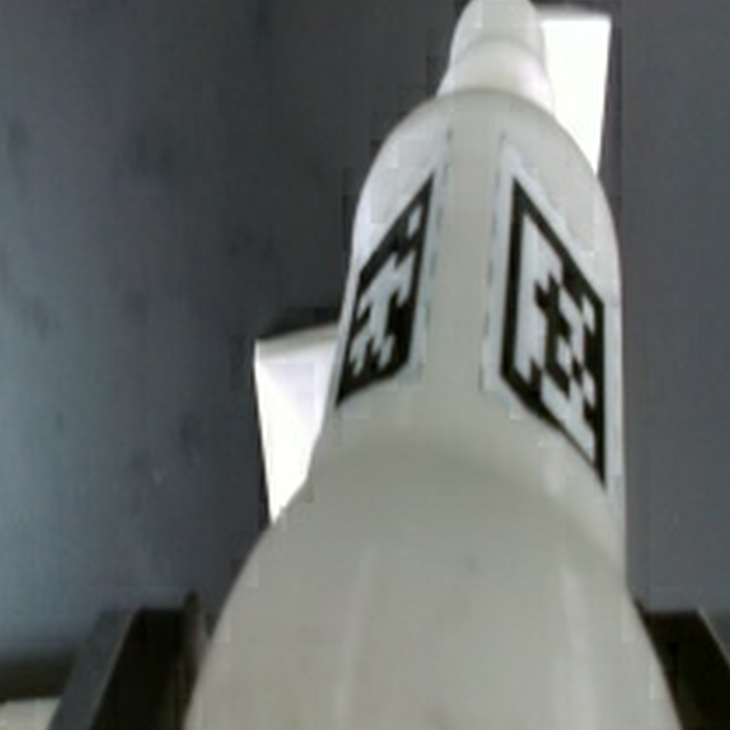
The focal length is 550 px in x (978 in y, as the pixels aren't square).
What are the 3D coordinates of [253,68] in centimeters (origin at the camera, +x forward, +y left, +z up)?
(18.7, 3.8, 5.6)

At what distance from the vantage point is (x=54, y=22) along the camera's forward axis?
0.18 metres

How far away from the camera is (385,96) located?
0.19 m

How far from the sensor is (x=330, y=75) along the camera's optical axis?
7.48 inches

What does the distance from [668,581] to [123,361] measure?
0.24 metres

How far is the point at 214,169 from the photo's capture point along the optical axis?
0.19m

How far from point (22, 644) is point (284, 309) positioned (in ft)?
0.44

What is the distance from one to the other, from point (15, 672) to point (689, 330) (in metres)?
0.29

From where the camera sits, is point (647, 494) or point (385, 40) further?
point (647, 494)

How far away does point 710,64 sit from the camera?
20.3cm

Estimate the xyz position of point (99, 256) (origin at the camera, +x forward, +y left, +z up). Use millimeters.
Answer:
(196, 93, 21)

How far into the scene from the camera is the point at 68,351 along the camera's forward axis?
0.20m

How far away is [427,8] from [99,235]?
122 mm

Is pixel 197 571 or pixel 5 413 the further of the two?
pixel 197 571

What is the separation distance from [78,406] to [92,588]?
0.151ft

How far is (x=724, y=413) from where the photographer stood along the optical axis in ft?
0.79

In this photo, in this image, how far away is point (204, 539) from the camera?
22.6cm

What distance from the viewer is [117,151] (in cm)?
18.9

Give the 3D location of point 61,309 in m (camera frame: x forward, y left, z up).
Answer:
(0.199, 0.108, 0.011)

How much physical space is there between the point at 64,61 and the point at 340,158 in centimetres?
9.1

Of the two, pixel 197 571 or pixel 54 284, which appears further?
pixel 197 571
